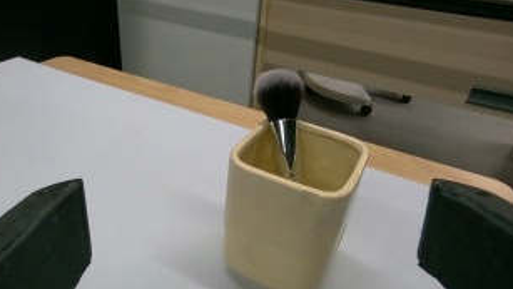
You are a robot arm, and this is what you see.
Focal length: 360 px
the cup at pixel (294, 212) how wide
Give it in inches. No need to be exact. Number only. 3
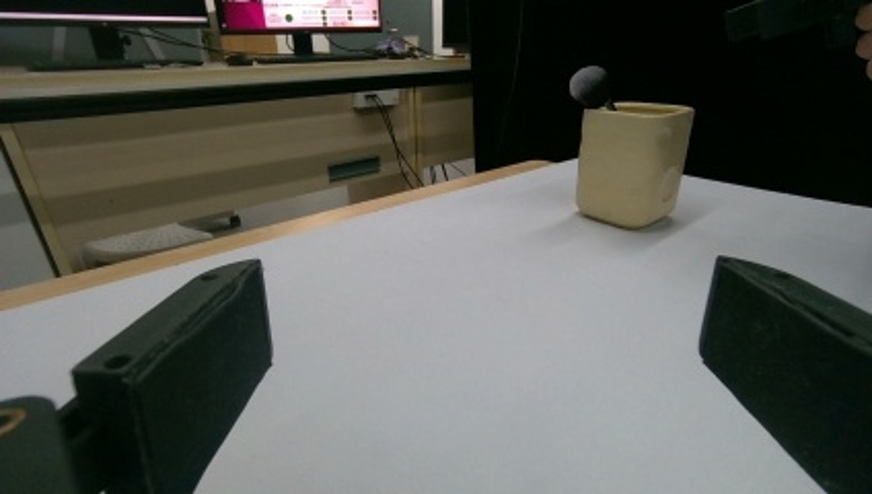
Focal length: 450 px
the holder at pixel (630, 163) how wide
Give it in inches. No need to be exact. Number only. 4
